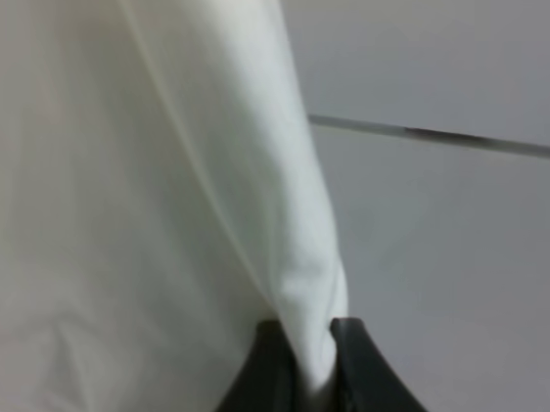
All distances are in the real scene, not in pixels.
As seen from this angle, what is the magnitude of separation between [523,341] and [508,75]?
6.07 inches

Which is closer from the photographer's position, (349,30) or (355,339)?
(355,339)

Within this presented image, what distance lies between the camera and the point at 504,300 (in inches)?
13.38

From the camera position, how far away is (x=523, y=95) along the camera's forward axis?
1.136ft

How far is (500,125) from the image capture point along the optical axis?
1.157ft

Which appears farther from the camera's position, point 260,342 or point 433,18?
point 433,18

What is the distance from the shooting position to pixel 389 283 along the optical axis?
380 millimetres

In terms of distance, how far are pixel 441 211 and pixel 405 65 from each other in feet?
0.324

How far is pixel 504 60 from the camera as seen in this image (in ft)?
1.157

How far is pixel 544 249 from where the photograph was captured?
332 mm

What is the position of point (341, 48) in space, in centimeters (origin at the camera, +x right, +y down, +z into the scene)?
(4.6, -10.9, 41.0)

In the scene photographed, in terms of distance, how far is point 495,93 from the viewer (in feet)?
1.163

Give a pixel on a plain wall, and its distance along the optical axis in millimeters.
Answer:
[482,251], 350 millimeters

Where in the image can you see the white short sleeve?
(120, 174)

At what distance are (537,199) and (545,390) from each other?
10.6cm

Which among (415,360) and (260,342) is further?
(415,360)

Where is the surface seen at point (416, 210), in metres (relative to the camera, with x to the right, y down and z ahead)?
(0.090, 0.003, 0.375)

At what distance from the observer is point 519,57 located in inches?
13.72
